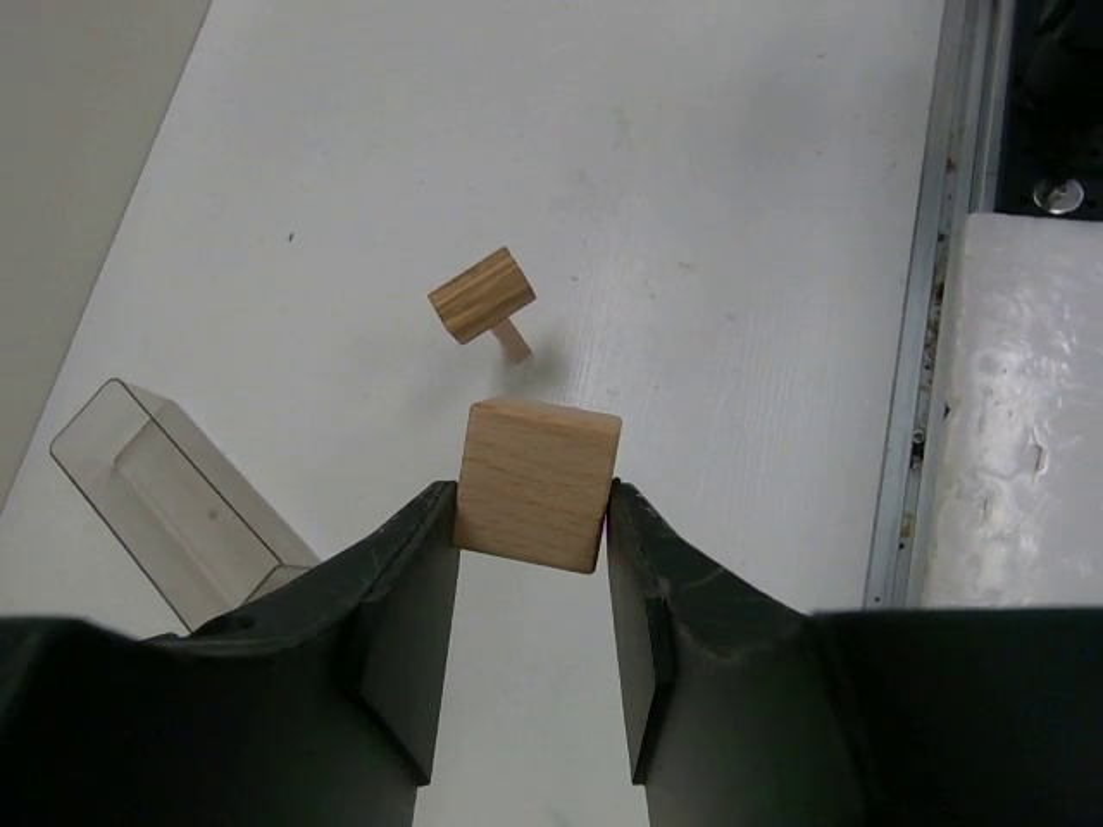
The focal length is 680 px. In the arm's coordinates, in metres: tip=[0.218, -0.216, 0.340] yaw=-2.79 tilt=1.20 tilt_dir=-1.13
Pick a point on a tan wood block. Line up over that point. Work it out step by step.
Tan wood block: at (536, 483)
Where the gripper would land: (530, 496)
Gap right in the image ≈ 0.005 m
Gap up in the image ≈ -0.001 m
Image right, in the arm's axes = (cos(yaw), sin(yaw)) = (cos(-2.79), sin(-2.79)) = (-0.939, -0.344)
Image up, in the arm's axes = (-sin(yaw), cos(yaw)) = (0.344, -0.939)
Move = gap right · image right + gap up · image up = 0.005 · (-0.939, -0.344) + (-0.001) · (0.344, -0.939) = (-0.005, -0.001) m
Target = tip + move = (0.218, -0.216) + (-0.005, -0.001) = (0.213, -0.217) m
Distance to move = √((-0.005)² + (-0.001)²) = 0.005 m
Lined up to begin with (within 0.02 m)? 0.005 < 0.02, so yes
